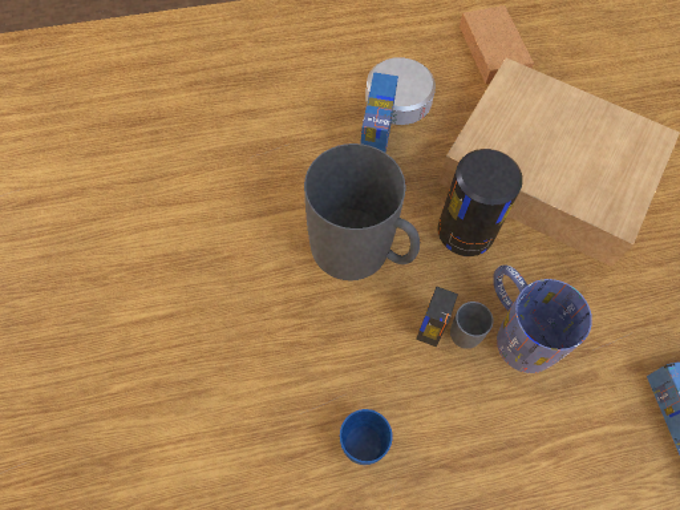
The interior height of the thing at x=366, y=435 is 4.5 cm.
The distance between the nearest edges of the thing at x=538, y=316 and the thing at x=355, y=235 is 8.3 cm.
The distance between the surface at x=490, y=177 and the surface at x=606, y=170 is 17.1 cm.
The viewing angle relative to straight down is 26 deg.
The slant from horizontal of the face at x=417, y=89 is 0 deg.
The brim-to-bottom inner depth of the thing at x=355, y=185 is 12.1 cm.
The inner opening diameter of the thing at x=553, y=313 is 6.9 cm.
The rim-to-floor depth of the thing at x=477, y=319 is 4.0 cm.
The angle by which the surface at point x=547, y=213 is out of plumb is 0 deg.
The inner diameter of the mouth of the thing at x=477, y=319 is 3.5 cm.
